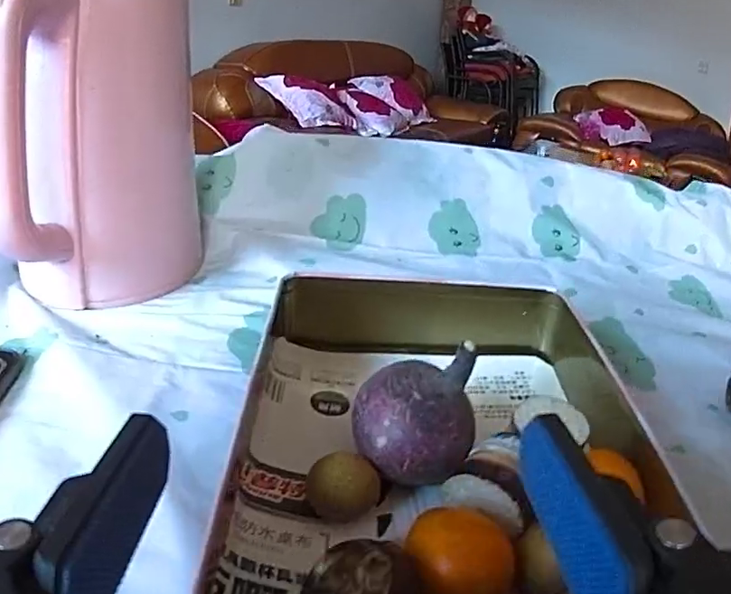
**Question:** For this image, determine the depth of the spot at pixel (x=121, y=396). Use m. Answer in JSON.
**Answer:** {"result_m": 0.240}

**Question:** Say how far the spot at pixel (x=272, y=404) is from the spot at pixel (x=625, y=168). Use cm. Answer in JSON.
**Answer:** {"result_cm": 223.5}

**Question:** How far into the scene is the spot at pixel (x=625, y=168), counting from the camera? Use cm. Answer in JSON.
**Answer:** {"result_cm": 208.5}

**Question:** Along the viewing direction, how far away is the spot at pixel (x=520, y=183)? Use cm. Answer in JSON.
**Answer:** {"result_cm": 48.3}

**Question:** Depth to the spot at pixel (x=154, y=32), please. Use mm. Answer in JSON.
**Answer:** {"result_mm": 287}

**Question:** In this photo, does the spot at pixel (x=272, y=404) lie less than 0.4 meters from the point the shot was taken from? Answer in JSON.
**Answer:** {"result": true}

